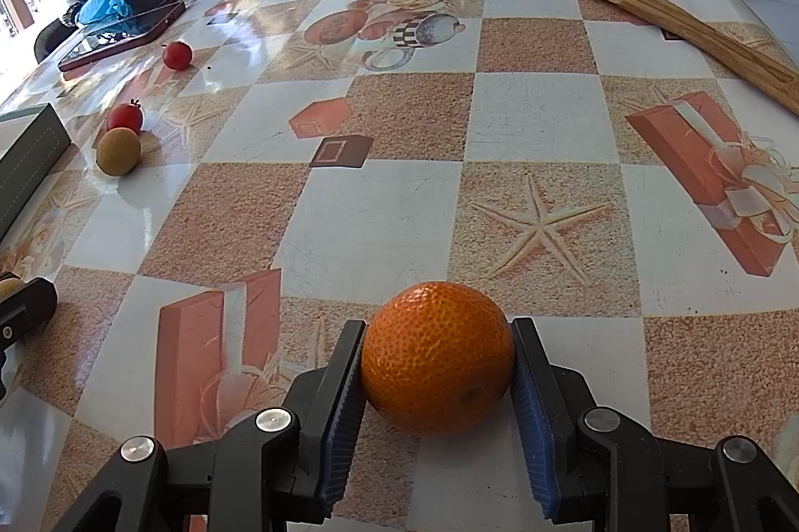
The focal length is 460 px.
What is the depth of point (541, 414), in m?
0.078
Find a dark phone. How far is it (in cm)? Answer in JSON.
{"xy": [110, 40], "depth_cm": 36.0}
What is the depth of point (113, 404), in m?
0.122
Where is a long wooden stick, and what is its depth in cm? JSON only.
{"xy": [778, 81], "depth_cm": 17.4}
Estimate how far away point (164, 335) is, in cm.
14.0
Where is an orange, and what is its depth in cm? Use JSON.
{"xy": [440, 342], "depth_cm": 9.4}
